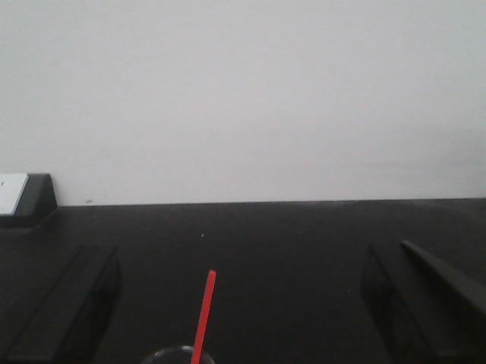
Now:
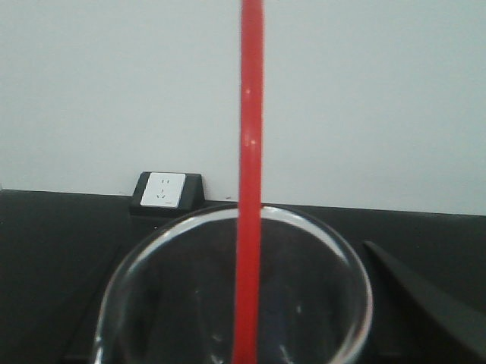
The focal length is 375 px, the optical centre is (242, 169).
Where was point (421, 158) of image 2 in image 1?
[300, 141]
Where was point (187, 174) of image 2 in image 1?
[29, 174]
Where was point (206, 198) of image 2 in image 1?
[58, 202]
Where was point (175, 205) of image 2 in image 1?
[10, 212]
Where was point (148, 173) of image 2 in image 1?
out of view
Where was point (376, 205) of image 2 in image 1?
[259, 198]
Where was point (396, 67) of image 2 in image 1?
[266, 40]
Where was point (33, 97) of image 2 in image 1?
out of view
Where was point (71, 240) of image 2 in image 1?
out of view
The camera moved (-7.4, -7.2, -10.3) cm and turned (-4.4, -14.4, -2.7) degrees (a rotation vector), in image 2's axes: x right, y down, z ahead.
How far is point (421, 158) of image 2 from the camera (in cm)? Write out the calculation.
Match in image 1: (300, 141)
Lens distortion: small
With the camera's turn undone = (300, 141) rotated by (4.4, 14.4, 2.7) degrees = (406, 114)
Disparity in y = 114 − 158 = -44 px
Pixels from centre = 114 − 169 = -55 px
Depth = (focal length × move down − pixels from centre × move ahead) / disparity = (375 × (-7.2) − (-55) × (-10.3)) / (-44) = (-2700 − 566.5) / (-44) = -3266.5 / (-44) = 74.2 cm
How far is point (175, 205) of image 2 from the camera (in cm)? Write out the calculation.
Match in image 1: (10, 212)
Lens distortion: small
With the camera's turn undone = (10, 212) rotated by (4.4, 14.4, 2.7) degrees = (125, 172)
Disparity in x = 125 − 175 = -50 px
Pixels from centre = 125 − 242 = -117 px
Depth = (focal length × move right − pixels from centre × move ahead) / disparity = (375 × (-7.4) − (-117) × (-10.3)) / (-50) = (-2775 − 1205.1) / (-50) = -3980.1 / (-50) = 79.6 cm
